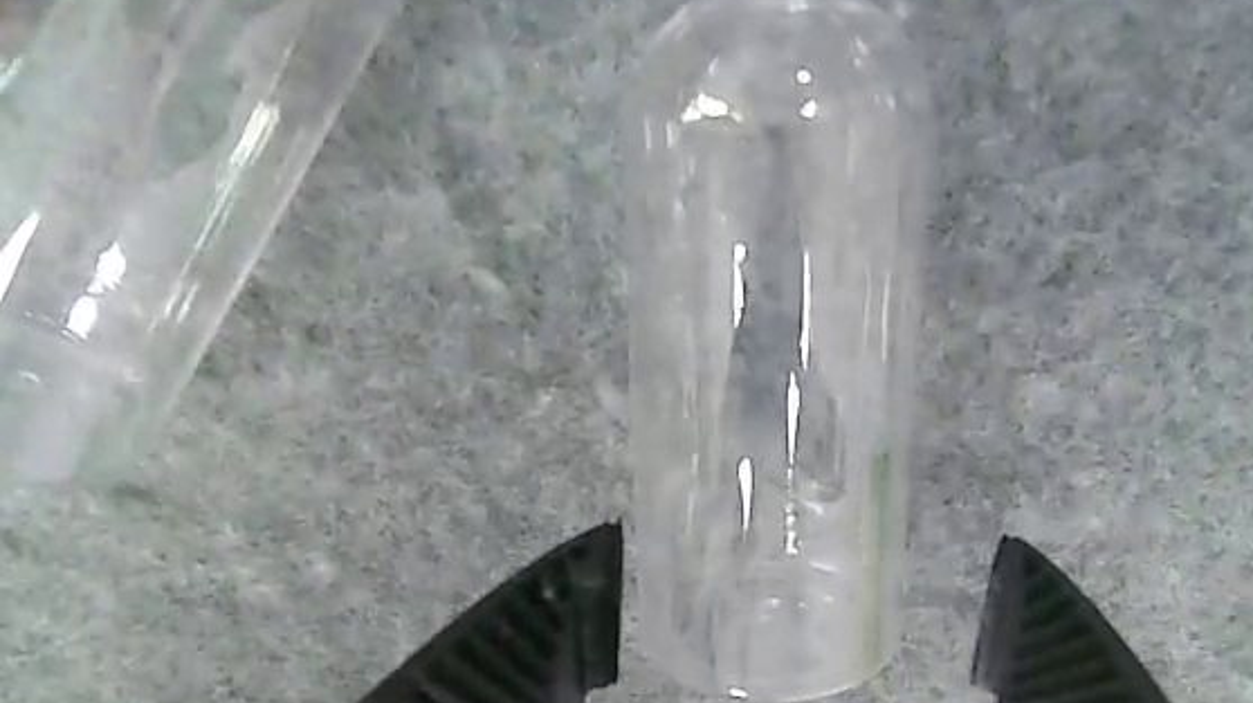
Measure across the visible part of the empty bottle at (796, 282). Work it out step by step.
Real span ~ 4.8 cm
Opposite edges: (629, 282), (921, 282)
Span in the image = 921 - 629 = 292 px
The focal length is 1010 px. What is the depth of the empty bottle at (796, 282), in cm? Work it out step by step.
Depth = focal length * real span / span in the image = 1010 * 4.8 / 292 = 16.6 cm
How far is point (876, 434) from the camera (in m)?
0.177
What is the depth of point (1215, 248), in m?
0.168
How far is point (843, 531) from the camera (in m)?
0.183
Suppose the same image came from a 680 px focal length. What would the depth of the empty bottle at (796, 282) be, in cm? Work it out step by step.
Depth = focal length * real span / span in the image = 680 * 4.8 / 292 = 11.2 cm
